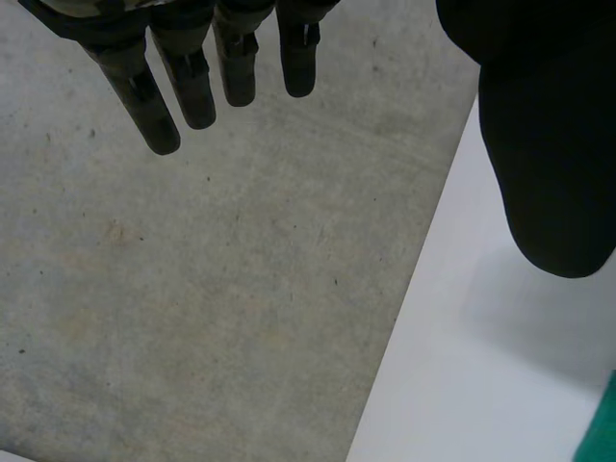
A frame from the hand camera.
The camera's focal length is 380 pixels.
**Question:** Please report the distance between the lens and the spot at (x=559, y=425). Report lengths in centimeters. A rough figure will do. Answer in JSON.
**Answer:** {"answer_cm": 21}

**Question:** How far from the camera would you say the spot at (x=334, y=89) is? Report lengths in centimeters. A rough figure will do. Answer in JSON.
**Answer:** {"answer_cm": 54}

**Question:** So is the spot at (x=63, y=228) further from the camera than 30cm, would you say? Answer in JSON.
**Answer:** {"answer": true}

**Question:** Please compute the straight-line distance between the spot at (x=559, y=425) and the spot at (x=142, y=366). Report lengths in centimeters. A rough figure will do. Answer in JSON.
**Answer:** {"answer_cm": 48}

